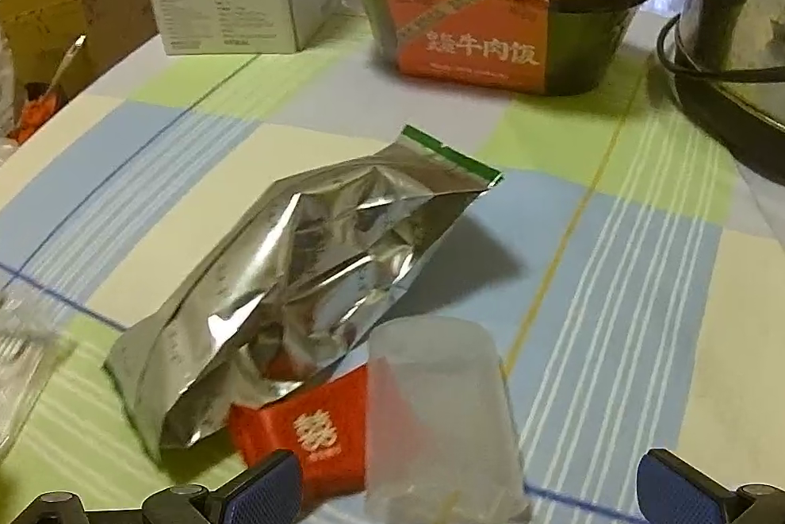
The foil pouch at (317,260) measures 0.070 m across.
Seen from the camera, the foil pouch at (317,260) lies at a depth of 0.220 m.
